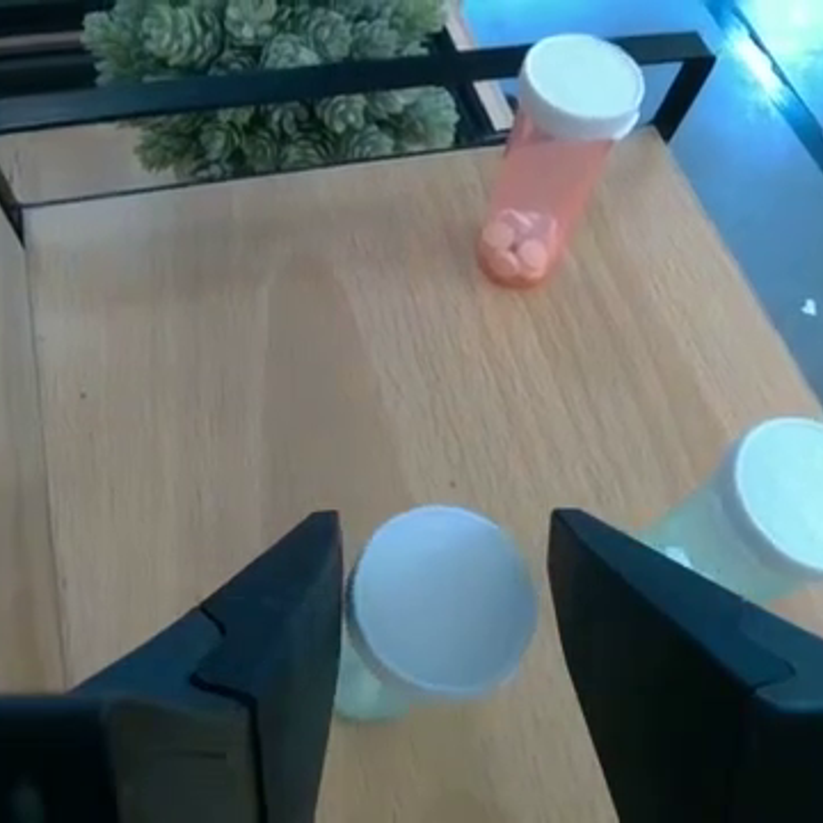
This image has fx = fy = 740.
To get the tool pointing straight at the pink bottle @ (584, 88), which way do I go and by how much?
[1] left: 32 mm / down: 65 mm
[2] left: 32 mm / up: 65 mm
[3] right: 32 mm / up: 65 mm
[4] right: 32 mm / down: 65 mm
[3]
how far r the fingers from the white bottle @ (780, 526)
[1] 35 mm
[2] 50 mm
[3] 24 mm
[2]
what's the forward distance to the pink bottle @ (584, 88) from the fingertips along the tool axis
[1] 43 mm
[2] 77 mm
[2]
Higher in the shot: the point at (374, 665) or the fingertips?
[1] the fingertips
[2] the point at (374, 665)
[1]
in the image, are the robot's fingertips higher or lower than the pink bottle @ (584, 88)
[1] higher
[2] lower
[2]
